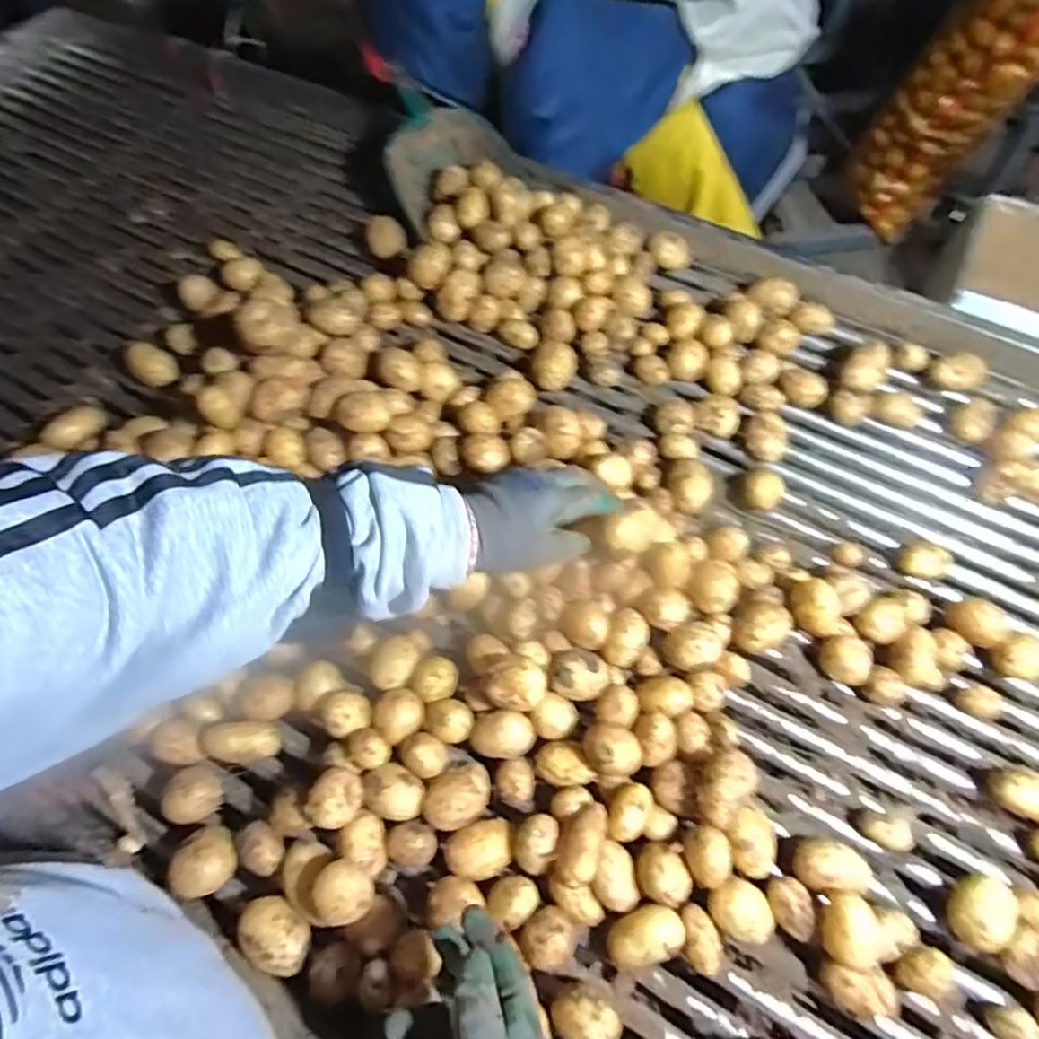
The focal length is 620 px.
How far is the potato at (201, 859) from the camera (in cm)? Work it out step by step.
Endpoints: (204, 827), (204, 897)
True size ~ 5.9 cm
Apparent size = 897 - 827 = 70 px
Depth = focal length * true size / apparent size = 620 * 5.9 / 70 = 52.3 cm
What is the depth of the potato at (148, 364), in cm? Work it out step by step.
Endpoints: (123, 350), (179, 378)
True size ~ 7.8 cm
Apparent size = sqrt((179 - 123)**2 + (378 - 350)**2) = 63 px
Depth = focal length * true size / apparent size = 620 * 7.8 / 63 = 76.8 cm
